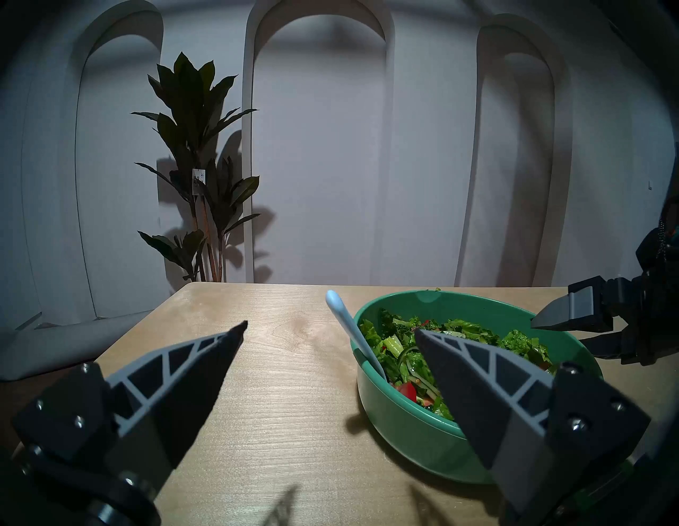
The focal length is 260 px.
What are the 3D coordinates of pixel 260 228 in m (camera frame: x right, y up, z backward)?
(-0.467, 0.209, -1.649)

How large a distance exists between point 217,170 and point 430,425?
58.40 inches

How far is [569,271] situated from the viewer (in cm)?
165.2

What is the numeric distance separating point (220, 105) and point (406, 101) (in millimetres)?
994

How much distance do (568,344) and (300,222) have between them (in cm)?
152.6

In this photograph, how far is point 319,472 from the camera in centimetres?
18.1

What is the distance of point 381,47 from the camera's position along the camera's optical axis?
138.8 cm

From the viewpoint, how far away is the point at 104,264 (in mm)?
1617

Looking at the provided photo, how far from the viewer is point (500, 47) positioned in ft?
4.623

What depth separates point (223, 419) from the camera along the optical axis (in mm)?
225

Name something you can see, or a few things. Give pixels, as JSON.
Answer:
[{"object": "slim fork", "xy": [353, 331]}]

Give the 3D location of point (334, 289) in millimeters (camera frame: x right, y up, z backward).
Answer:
(2, -59, -545)

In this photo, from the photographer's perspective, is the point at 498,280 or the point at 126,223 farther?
the point at 498,280

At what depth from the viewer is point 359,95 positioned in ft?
4.789

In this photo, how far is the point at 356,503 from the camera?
0.518ft

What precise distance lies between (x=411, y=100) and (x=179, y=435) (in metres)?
1.626

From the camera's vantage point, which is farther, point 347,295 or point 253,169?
point 253,169

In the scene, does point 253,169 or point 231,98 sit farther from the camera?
point 253,169
